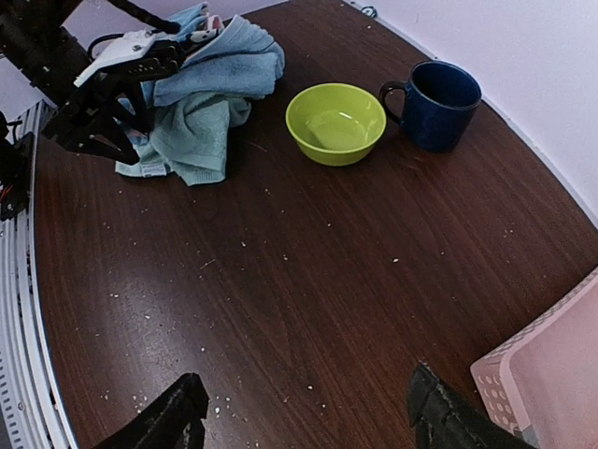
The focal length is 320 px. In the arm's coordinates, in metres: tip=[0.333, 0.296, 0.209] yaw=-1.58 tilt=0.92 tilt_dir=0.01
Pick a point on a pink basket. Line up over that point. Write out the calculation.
Pink basket: at (536, 383)
Where the gripper would land: (314, 387)
Offset right in the picture ≈ 0.233 m
Offset up in the picture ≈ -0.029 m
Picture right, in the arm's axes = (cos(yaw), sin(yaw)) = (cos(-1.58), sin(-1.58)) = (-0.009, -1.000)
Picture up, in the arm's axes = (-sin(yaw), cos(yaw)) = (1.000, -0.009)
Move = offset right × picture right + offset up × picture up = 0.233 × (-0.009, -1.000) + (-0.029) × (1.000, -0.009) = (-0.031, -0.233) m
Goal = tip + move = (0.333, 0.296) + (-0.031, -0.233) = (0.302, 0.063) m
Length of the move = √((-0.031)² + (-0.233)²) = 0.235 m
Lined up before moving (within 0.02 m)? 0.235 ≥ 0.02, so no
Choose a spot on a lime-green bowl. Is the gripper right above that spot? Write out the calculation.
Lime-green bowl: at (334, 121)
Where the gripper would land: (314, 387)
Offset right in the picture ≈ 0.035 m
Offset up in the picture ≈ 0.303 m
Picture right, in the arm's axes = (cos(yaw), sin(yaw)) = (cos(-1.58), sin(-1.58)) = (-0.009, -1.000)
Picture up, in the arm's axes = (-sin(yaw), cos(yaw)) = (1.000, -0.009)
Move = offset right × picture right + offset up × picture up = 0.035 × (-0.009, -1.000) + 0.303 × (1.000, -0.009) = (0.303, -0.038) m
Goal = tip + move = (0.333, 0.296) + (0.303, -0.038) = (0.636, 0.258) m
Length of the move = √(0.303² + (-0.038)²) = 0.305 m
Lined up (within 0.02 m)? 0.305 ≥ 0.02, so no
